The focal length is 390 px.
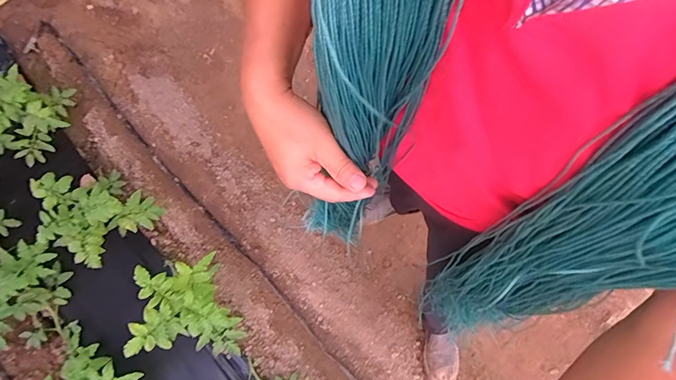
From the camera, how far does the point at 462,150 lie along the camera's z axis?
0.25 meters

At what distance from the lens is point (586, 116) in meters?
0.17

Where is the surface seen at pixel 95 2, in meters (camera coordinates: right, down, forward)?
(-0.873, -0.672, 1.415)

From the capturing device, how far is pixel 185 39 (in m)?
1.49

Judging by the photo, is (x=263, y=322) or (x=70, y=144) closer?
(x=263, y=322)

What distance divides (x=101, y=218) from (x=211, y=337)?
1.433 ft

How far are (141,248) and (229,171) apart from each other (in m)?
0.41

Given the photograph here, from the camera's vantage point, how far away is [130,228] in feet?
3.90

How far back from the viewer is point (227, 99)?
1423 mm

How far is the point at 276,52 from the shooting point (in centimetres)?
36.0

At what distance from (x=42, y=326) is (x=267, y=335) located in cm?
68.8

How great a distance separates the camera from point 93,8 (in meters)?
1.41

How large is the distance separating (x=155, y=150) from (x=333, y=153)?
3.544 feet

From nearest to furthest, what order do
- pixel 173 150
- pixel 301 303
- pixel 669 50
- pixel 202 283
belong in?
pixel 669 50 → pixel 202 283 → pixel 301 303 → pixel 173 150

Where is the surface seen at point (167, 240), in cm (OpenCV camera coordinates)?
(-54.9, 16.3, 126.8)

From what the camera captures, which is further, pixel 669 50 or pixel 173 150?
pixel 173 150

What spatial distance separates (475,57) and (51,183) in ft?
3.83

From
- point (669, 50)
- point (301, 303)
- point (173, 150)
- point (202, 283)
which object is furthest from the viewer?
point (173, 150)

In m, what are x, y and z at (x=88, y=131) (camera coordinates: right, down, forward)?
(-0.840, -0.196, 1.325)

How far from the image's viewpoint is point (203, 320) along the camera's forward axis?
96.6 centimetres

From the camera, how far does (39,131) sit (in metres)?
1.21

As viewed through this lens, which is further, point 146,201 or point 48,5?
point 48,5

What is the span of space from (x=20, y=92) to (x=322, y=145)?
120.0cm
